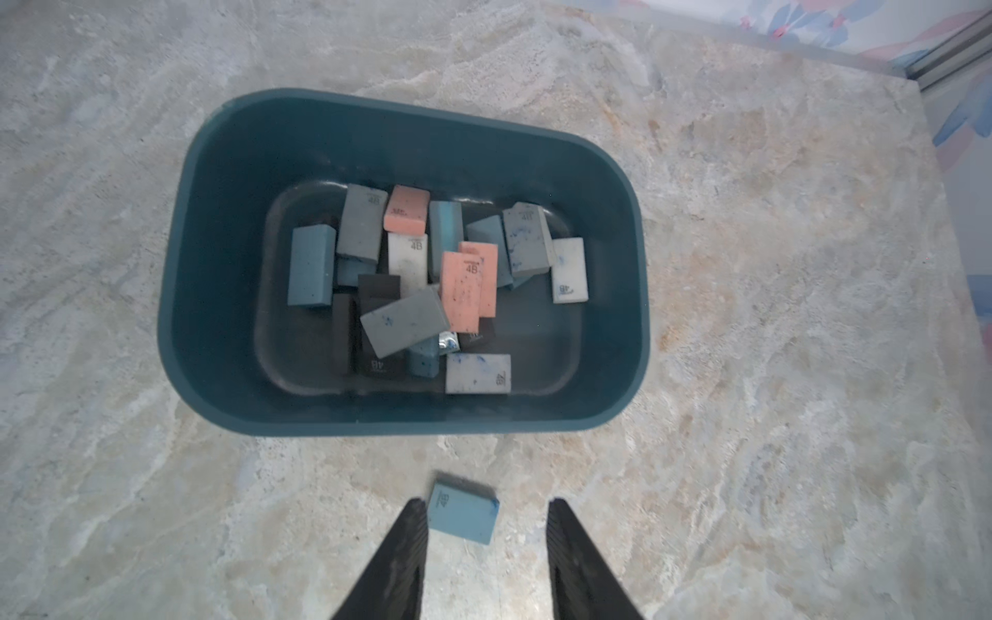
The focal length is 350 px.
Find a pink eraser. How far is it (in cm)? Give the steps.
Location: (404, 218)
Edges: (387, 207), (426, 214)
Apparent span = √((426 - 387)² + (214 - 207)²) = 40 px
True span ≈ 2.5 cm
Distance = focal length · true span / apparent span = 350 · 2.5 / 40 = 21.9 cm
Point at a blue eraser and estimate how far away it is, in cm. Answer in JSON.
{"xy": [463, 515], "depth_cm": 22.3}
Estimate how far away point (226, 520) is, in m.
0.199
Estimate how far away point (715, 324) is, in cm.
29.3
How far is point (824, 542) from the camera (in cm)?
28.2
